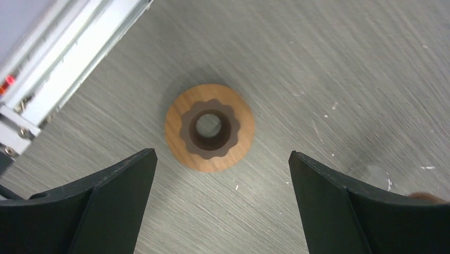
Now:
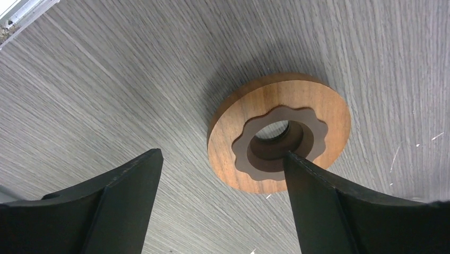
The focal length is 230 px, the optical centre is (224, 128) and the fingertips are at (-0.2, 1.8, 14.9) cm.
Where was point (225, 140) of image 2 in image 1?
[174, 132]
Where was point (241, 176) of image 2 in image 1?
[195, 158]
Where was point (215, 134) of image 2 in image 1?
[166, 128]
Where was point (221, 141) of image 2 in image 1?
[171, 132]
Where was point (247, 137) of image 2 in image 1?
[186, 126]
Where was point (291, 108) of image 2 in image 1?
[204, 102]
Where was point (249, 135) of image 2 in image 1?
[186, 124]
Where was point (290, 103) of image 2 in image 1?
[202, 100]
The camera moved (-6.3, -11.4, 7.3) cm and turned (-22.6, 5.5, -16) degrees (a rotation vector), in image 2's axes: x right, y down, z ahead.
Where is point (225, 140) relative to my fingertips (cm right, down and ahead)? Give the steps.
Same point in image 1: (174, 132)
Lens distortion: small
With the camera's turn undone = (174, 132) rotated by (22.6, -5.5, 16) degrees = (159, 17)
Parallax in y = 17 − 140 = -123 px
Pixels from centre = 17 − 128 = -111 px
Depth = (focal length × move down − pixels from centre × move ahead) ÷ parallax = (230 × (-11.4) − (-111) × 7.3) ÷ (-123) = (-2622 − (-810.3)) ÷ (-123) = -1811.7 ÷ (-123) = 14.7 cm
Right of the camera = (x − centre x) × depth ÷ focal length = (225 − 224) × 14.7 ÷ 230 = 0.1 cm
Down from the camera = (y − centre y) × depth ÷ focal length = (140 − 128) × 14.7 ÷ 230 = 0.8 cm
Offset = (right, down, depth) − fingertips = (0.1, 0.8, 14.7) − (-0.2, 1.8, 14.9) = (0.3, -1.0, -0.2) cm
Is that point where the fingertips would close? maybe
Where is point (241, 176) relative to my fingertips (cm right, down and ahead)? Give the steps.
Same point in image 1: (195, 158)
Lens distortion: small
With the camera's turn undone = (195, 158) rotated by (22.6, -5.5, 16) degrees = (176, 53)
Parallax in y = 53 − 176 = -123 px
Pixels from centre = 53 − 128 = -75 px
Depth = (focal length × move down − pixels from centre × move ahead) ÷ parallax = (230 × (-11.4) − (-75) × 7.3) ÷ (-123) = (-2622 − (-547.5)) ÷ (-123) = -2074.5 ÷ (-123) = 16.9 cm
Right of the camera = (x − centre x) × depth ÷ focal length = (241 − 224) × 16.9 ÷ 230 = 1.2 cm
Down from the camera = (y − centre y) × depth ÷ focal length = (176 − 128) × 16.9 ÷ 230 = 3.5 cm
Offset = (right, down, depth) − fingertips = (1.2, 3.5, 16.9) − (-0.2, 1.8, 14.9) = (1.4, 1.7, 2.0) cm
Is that point where the fingertips would close? no
